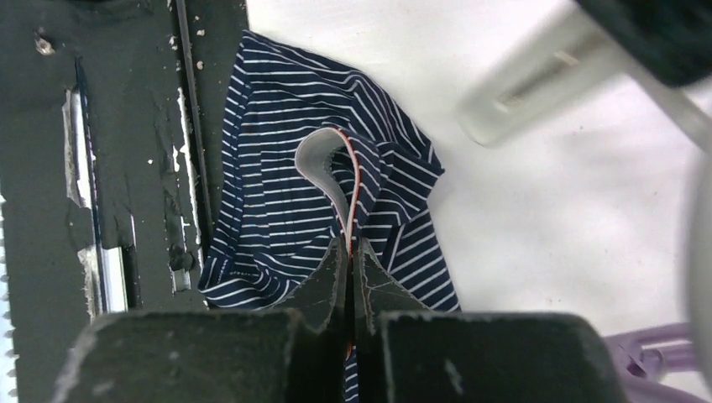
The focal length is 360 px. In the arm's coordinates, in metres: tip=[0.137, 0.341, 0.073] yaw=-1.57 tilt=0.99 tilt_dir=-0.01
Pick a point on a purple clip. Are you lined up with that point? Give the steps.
Purple clip: at (644, 361)
Spot straight below the gripper: (349, 242)
Error right in the image: about 0.168 m
Error up in the image: about -0.067 m
Image right, in the arm's axes = (cos(yaw), sin(yaw)) = (cos(-1.57), sin(-1.57)) = (0.001, -1.000)
Image up, in the arm's axes = (-sin(yaw), cos(yaw)) = (1.000, 0.001)
Move = error right * image right + error up * image up = 0.168 * (0.001, -1.000) + (-0.067) * (1.000, 0.001) = (-0.067, -0.168) m
Target = tip + move = (0.137, 0.341) + (-0.067, -0.168) = (0.070, 0.173) m
Length of the move = sqrt((-0.067)^2 + (-0.168)^2) = 0.181 m
Lined up (within 0.02 m)? 0.181 >= 0.02, so no
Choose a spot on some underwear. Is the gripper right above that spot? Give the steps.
Underwear: at (307, 108)
Spot straight below the gripper: (349, 242)
Error right in the image: about -0.026 m
Error up in the image: about 0.078 m
Image right, in the arm's axes = (cos(yaw), sin(yaw)) = (cos(-1.57), sin(-1.57)) = (0.001, -1.000)
Image up, in the arm's axes = (-sin(yaw), cos(yaw)) = (1.000, 0.001)
Move = error right * image right + error up * image up = -0.026 * (0.001, -1.000) + 0.078 * (1.000, 0.001) = (0.078, 0.026) m
Target = tip + move = (0.137, 0.341) + (0.078, 0.026) = (0.215, 0.367) m
Length of the move = sqrt(0.078^2 + 0.026^2) = 0.082 m
Lined up (within 0.02 m)? 0.082 >= 0.02, so no
